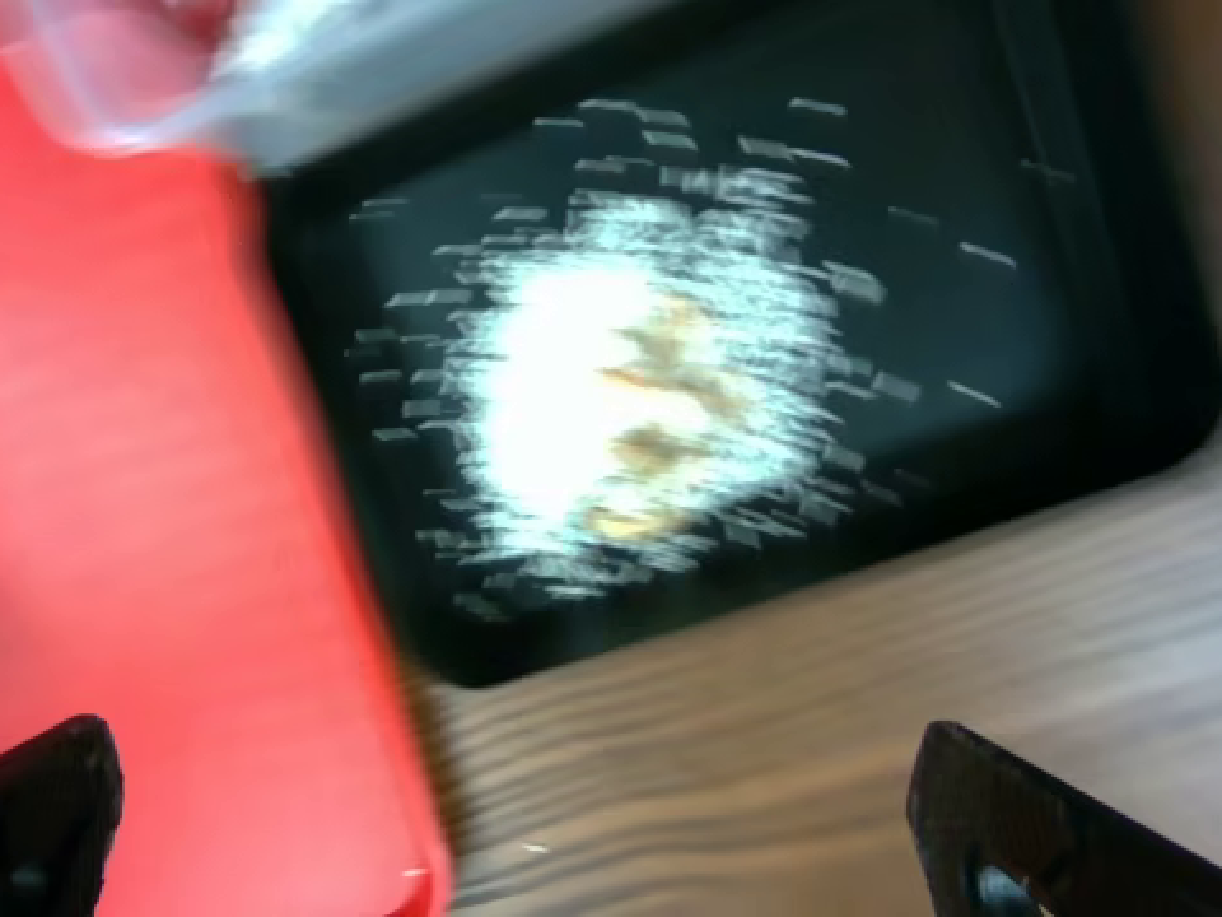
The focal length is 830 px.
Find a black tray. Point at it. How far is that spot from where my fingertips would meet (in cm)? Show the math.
Where the fingertips would meet: pixel (512, 760), depth ~ 9.5 cm
Black tray: pixel (994, 138), depth ~ 26.4 cm
Ahead = object depth - fingertip depth = 26.4 - 9.5 = 16.9 cm
Right of the fingertips ~ 15.5 cm
Down from the fingertips ~ -13.7 cm
Distance = sqrt(ahead**2 + right**2 + down**2) = sqrt(16.9**2 + 15.5**2 + (-13.7)**2) = 26.7 cm
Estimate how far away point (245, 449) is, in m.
0.325
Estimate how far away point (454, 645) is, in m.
0.314
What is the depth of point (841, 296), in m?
0.279
